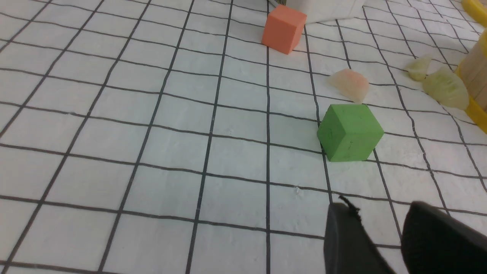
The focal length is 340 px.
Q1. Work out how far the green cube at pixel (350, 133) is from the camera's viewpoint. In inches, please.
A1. 10.5 inches.

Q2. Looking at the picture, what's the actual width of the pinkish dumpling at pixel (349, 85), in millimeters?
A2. 28 millimeters.

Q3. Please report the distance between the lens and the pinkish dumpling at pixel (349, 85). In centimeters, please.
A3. 36.6 centimeters.

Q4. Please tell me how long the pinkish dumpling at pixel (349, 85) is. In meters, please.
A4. 0.042 meters.

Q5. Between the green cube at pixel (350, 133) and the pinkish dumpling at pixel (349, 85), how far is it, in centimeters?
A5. 11.7 centimeters.

